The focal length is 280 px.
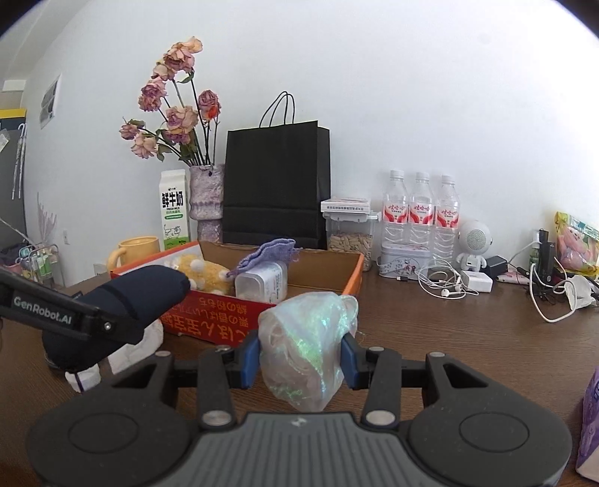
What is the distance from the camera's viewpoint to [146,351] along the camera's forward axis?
0.842ft

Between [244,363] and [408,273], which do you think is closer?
[244,363]

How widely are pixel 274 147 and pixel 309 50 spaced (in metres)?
0.331

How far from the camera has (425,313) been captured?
1.285 ft

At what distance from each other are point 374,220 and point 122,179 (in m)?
1.016

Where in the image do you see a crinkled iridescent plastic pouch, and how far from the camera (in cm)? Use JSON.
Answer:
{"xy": [307, 345], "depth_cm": 11.7}

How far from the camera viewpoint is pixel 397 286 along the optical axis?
19.77 inches

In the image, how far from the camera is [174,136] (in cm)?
57.1

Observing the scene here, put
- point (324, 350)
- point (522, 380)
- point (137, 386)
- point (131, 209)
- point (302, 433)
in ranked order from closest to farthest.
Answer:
point (302, 433) < point (137, 386) < point (324, 350) < point (522, 380) < point (131, 209)

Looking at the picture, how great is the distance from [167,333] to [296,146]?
1.522 ft

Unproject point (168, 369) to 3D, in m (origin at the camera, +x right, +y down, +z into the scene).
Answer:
(-0.042, 0.032, 0.078)

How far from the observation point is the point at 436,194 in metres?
0.574

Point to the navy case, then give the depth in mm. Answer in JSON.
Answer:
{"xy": [124, 300], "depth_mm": 175}

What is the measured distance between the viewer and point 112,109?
2.877ft

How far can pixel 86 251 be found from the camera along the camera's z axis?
1182 mm

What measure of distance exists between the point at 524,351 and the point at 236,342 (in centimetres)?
36.5

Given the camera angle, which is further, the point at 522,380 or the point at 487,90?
the point at 487,90

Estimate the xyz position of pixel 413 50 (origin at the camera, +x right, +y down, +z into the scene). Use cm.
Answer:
(28.8, -56.2, 50.0)

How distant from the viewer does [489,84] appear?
0.458 m
